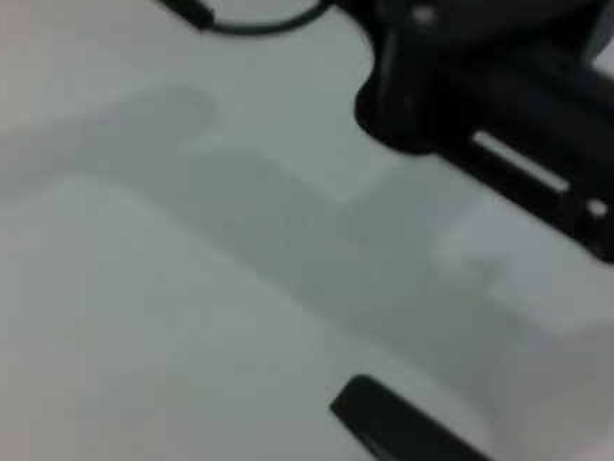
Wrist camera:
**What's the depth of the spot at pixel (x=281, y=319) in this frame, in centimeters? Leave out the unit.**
37.1

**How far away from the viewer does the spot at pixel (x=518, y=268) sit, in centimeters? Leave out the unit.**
39.5

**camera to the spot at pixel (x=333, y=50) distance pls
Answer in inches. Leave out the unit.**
20.7

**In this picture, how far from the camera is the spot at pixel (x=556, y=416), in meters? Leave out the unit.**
0.338

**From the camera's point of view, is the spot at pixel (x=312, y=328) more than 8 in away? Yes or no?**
yes

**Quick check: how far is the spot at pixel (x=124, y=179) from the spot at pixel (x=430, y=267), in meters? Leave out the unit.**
0.162

